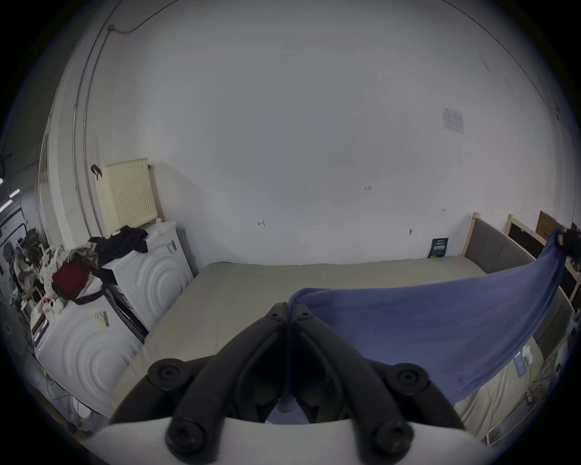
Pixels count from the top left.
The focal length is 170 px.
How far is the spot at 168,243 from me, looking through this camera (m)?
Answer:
about 0.925 m
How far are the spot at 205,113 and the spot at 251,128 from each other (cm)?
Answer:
about 33.9 cm
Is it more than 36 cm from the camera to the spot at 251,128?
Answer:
yes
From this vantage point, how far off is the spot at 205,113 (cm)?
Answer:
about 80.5 cm
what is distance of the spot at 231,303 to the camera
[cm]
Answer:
about 78.6 cm
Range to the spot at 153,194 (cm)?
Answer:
about 106.9 cm
